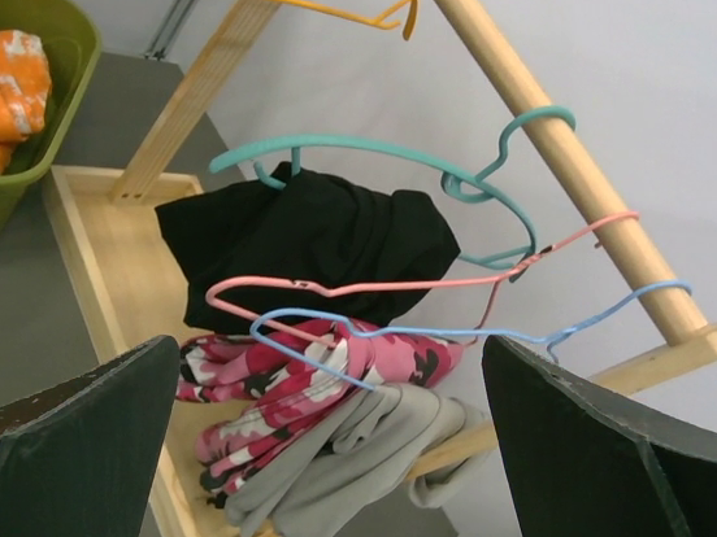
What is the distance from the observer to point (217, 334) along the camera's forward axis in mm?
531

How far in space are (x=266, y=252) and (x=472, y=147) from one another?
18.36 inches

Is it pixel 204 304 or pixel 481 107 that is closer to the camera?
pixel 204 304

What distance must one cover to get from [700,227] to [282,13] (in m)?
0.751

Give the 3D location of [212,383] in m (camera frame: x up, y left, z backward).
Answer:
(-0.116, 0.147, -0.506)

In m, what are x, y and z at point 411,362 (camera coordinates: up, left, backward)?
(-0.089, -0.049, -0.481)

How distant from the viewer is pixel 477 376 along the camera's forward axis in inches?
32.91

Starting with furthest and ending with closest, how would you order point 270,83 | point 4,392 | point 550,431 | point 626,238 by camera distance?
point 270,83 > point 4,392 > point 626,238 > point 550,431

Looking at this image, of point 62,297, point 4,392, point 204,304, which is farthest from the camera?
point 62,297

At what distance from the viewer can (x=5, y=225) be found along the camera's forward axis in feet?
2.102

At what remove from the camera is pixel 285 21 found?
3.015 feet

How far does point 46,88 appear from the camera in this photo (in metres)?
0.660

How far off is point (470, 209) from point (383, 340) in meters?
0.408

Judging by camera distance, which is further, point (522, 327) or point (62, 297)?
point (522, 327)

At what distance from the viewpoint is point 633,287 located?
1.175ft

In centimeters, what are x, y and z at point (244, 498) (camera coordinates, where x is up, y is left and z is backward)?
(-22.4, 11.1, -48.5)

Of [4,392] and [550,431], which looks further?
[4,392]

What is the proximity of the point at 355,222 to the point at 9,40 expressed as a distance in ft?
1.934

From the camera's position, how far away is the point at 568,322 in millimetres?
746

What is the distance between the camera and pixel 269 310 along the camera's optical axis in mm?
456

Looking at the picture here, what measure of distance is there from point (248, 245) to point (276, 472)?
0.214 m

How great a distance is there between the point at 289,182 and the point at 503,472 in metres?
0.664

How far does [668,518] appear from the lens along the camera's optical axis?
0.067m
